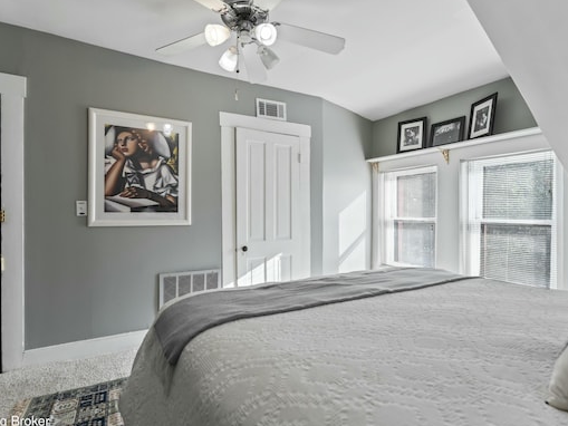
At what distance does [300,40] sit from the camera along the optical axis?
2.15 m

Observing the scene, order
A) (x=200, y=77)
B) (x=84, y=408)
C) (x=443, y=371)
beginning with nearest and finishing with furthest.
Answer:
1. (x=443, y=371)
2. (x=84, y=408)
3. (x=200, y=77)

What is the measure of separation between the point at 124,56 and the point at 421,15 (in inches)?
93.5

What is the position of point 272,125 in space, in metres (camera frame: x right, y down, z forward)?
(-0.12, -0.93, 3.68)

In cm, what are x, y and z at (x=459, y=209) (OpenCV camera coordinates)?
(173, -4, 347)

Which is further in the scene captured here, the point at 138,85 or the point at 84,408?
the point at 138,85

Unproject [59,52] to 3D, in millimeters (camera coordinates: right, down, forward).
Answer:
(-1756, -1255, 2690)

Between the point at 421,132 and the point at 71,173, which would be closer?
the point at 71,173

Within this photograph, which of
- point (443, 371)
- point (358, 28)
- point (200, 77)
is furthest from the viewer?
point (200, 77)

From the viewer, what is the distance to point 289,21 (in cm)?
251

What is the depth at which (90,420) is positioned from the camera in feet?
6.42

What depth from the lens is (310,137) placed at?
3.95 metres

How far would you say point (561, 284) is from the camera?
8.90 feet

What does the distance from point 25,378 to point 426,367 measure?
2.74m

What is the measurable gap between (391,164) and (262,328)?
3.47m

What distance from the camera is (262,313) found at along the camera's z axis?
54.0 inches

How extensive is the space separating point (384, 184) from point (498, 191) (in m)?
1.39

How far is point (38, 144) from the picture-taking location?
2.64 m

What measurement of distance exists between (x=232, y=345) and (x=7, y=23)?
9.70 ft

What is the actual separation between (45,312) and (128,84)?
1.96 meters

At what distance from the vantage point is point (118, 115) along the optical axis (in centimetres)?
290

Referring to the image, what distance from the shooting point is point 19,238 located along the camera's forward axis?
8.42 ft

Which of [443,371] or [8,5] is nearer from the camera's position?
[443,371]
